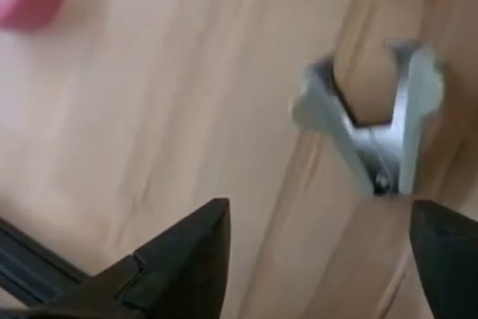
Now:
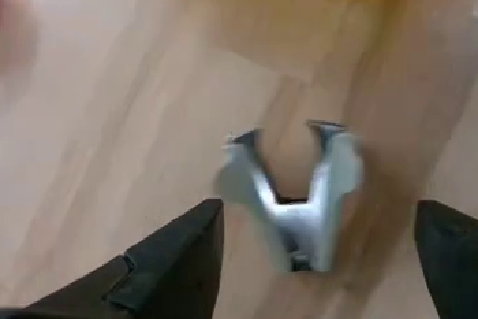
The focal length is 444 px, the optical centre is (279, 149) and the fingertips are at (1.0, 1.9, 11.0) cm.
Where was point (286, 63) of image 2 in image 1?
out of view
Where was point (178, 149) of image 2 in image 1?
[256, 82]
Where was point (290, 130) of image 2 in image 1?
[366, 50]
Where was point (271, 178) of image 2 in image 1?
[348, 104]
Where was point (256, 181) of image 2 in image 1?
[332, 108]
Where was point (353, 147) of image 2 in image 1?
[432, 64]
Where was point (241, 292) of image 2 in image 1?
[325, 216]
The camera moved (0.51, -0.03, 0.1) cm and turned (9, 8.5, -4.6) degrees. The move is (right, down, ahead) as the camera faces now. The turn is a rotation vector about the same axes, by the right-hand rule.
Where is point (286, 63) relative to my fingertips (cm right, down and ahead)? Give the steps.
Same point in image 1: out of view, so can't triangulate
Estimated depth ≈ 18.6 cm
Right of the camera = (x - centre x) · depth / focal length = (286 - 279) · 18.6 / 444 = 0.3 cm
Down from the camera = (y - centre y) · depth / focal length = (63 - 149) · 18.6 / 444 = -3.6 cm
From the fingertips = (right, down, depth) - fingertips = (0.3, -3.6, 18.6) - (1.0, 1.9, 11.0) = (-0.7, -5.5, 7.6) cm
If I closed now, would that point be between the fingertips? no
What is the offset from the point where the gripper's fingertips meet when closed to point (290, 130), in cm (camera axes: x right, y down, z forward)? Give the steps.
Same point in image 1: (366, 50)
Lens distortion: small, but the point shifts too little to triangulate reliably
Estimated depth ≈ 18.3 cm
Right of the camera = (x - centre x) · depth / focal length = (290 - 279) · 18.3 / 444 = 0.5 cm
Down from the camera = (y - centre y) · depth / focal length = (130 - 149) · 18.3 / 444 = -0.8 cm
From the fingertips = (right, down, depth) - fingertips = (0.5, -0.8, 18.3) - (1.0, 1.9, 11.0) = (-0.5, -2.7, 7.3) cm
If I closed now, would that point be between the fingertips? no
